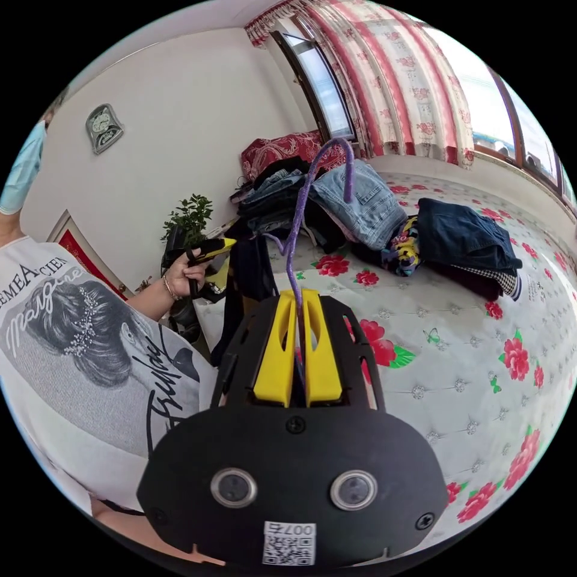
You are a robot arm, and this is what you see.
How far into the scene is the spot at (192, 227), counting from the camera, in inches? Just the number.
43.2
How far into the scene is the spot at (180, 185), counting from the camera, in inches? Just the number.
46.6
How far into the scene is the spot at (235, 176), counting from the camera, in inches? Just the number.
57.9
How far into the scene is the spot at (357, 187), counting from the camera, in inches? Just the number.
22.0
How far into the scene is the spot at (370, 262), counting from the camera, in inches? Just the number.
26.5
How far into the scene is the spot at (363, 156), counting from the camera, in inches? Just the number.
53.9
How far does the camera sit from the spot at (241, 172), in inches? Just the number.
58.7
